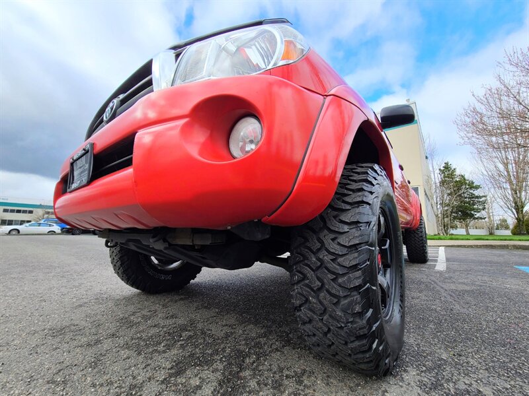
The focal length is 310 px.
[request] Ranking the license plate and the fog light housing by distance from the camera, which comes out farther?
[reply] license plate
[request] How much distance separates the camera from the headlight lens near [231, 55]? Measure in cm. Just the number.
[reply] 100.8
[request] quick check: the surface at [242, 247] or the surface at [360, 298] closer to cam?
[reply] surface at [360, 298]
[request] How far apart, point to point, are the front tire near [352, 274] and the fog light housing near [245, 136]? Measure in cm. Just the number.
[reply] 51.2
